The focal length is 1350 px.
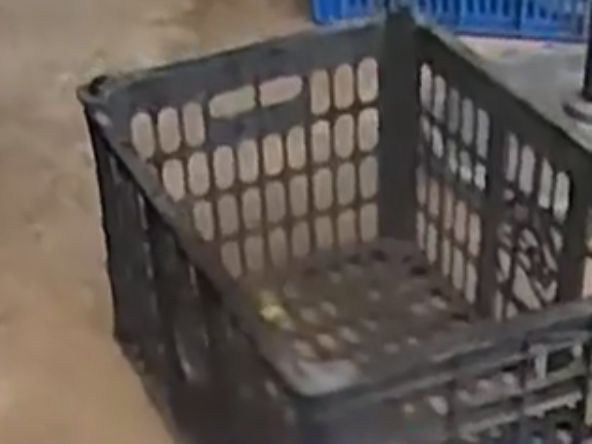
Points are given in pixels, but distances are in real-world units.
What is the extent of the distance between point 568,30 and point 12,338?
3.034ft

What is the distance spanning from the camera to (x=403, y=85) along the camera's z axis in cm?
126.3

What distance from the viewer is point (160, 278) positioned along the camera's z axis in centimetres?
110.7

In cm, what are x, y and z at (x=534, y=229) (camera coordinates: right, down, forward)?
(20.5, 0.7, 118.2)

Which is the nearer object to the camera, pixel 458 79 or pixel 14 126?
pixel 458 79

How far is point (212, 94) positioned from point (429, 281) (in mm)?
299

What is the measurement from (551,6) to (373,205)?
0.583 metres

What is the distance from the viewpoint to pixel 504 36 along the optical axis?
1.903 m

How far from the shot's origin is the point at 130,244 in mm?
1124

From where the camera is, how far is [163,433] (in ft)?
4.166

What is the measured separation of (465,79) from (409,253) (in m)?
0.248

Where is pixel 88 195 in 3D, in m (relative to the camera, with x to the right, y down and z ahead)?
(-0.236, -0.030, 1.533)

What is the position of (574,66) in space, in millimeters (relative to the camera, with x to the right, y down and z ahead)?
(340, -190, 1696)

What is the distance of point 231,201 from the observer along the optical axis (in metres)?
1.272

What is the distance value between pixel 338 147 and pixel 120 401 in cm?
32.6

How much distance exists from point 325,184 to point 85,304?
0.864 feet

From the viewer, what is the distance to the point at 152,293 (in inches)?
44.64

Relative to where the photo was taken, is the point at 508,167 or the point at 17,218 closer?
the point at 508,167

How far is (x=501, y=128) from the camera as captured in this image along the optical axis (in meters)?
1.191

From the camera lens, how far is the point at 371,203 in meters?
1.340
